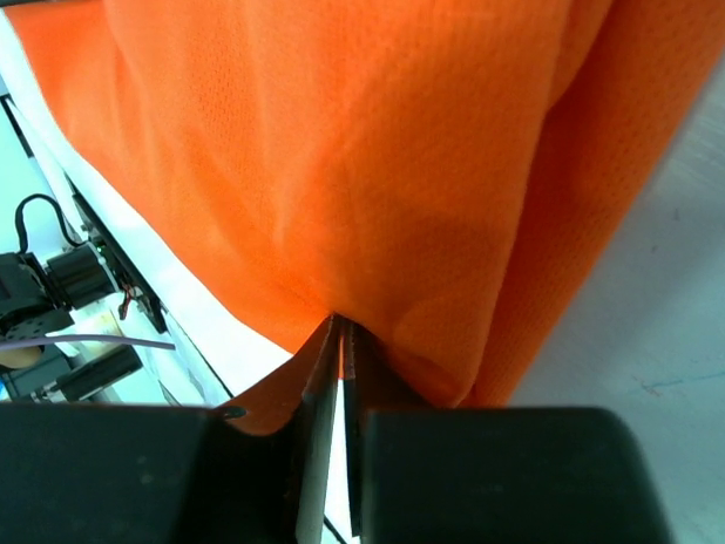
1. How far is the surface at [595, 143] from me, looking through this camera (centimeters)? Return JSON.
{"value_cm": 6.7}
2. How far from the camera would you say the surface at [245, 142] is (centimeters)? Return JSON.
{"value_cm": 12.8}
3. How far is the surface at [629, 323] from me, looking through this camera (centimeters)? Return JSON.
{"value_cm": 8.1}
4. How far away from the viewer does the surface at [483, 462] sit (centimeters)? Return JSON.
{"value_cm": 3.2}
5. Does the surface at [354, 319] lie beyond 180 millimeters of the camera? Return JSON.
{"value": false}
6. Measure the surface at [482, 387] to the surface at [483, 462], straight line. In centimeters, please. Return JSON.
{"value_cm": 8.6}
